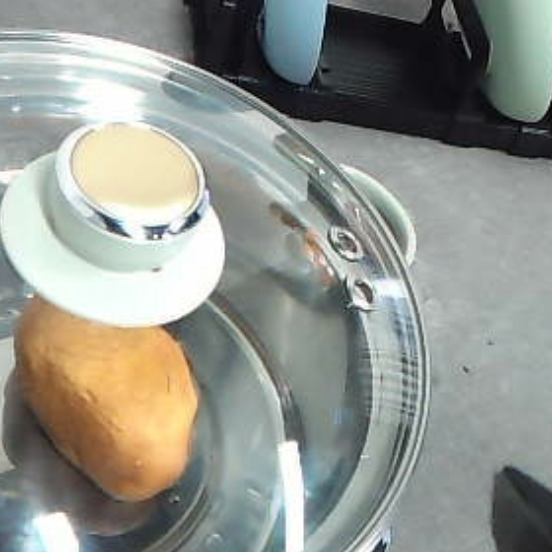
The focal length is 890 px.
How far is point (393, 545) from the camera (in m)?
0.440
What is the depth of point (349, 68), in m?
0.666
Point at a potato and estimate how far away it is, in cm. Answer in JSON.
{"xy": [113, 391], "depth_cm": 32.6}
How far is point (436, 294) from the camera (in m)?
0.557
